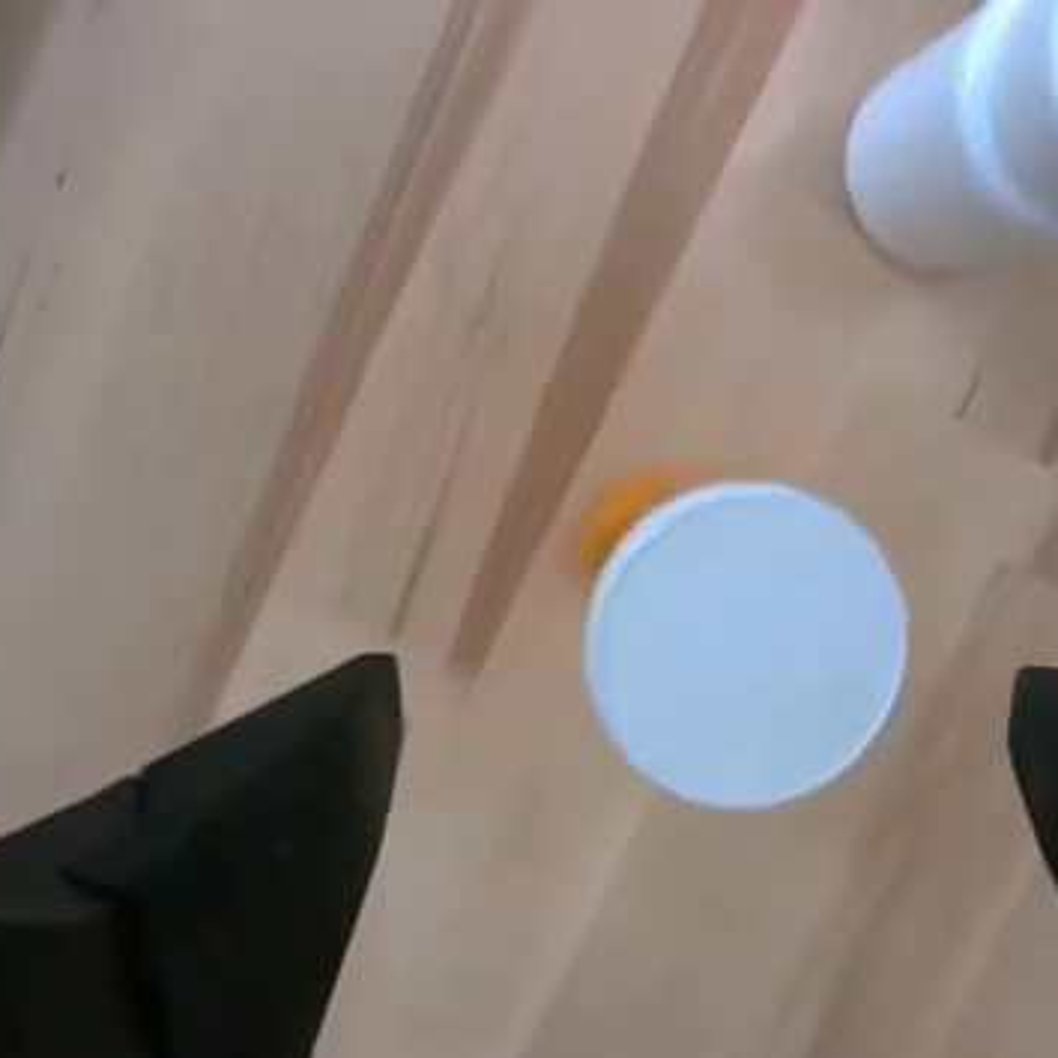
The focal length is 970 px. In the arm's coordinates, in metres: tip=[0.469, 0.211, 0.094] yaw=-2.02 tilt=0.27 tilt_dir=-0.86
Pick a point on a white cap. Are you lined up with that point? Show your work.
White cap: pixel (751, 647)
Where the gripper would land: (696, 675)
Error right in the image ≈ 0.008 m
Error up in the image ≈ 0.003 m
Image right, in the arm's axes = (cos(yaw), sin(yaw)) = (cos(-2.02), sin(-2.02)) = (-0.434, -0.901)
Image up, in the arm's axes = (-sin(yaw), cos(yaw)) = (0.901, -0.434)
Move = error right × image right + error up × image up = 0.008 × (-0.434, -0.901) + 0.003 × (0.901, -0.434) = (-0.001, -0.009) m
New position = tip + move = (0.469, 0.211) + (-0.001, -0.009) = (0.468, 0.202) m
Distance to move = √((-0.001)² + (-0.009)²) = 0.009 m
Lined up (within 0.02 m)? 0.009 < 0.02, so yes
